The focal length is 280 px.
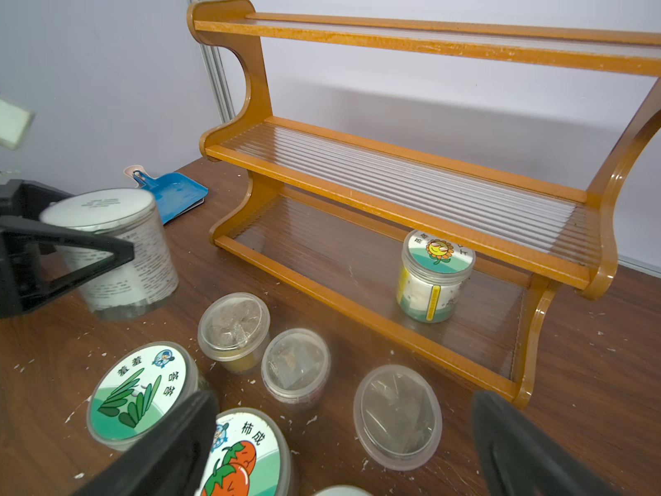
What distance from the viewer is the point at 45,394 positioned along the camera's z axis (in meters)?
0.333

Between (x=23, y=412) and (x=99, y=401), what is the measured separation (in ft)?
0.578

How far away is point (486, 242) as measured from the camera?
0.889 feet

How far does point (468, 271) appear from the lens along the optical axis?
0.324 m

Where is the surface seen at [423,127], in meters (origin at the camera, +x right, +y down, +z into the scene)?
(0.178, -0.215, 0.533)

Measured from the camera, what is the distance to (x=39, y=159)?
544 millimetres

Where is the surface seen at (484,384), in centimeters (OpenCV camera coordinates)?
(17.4, 14.5, 31.4)

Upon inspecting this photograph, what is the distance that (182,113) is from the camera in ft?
2.372

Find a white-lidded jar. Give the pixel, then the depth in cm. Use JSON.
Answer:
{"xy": [146, 277], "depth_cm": 28.0}

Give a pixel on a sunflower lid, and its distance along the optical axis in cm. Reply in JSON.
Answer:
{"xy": [435, 275], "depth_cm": 31.5}

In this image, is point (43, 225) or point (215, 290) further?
point (215, 290)

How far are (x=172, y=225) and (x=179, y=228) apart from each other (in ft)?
0.068

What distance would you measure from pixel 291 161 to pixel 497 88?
34.3cm

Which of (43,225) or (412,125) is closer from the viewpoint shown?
(43,225)

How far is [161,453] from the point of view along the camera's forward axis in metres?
0.071

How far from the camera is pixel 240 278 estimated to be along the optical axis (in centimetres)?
46.0

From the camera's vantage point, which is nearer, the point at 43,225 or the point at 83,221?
the point at 43,225

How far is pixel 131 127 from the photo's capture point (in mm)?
645

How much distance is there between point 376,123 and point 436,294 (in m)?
0.386
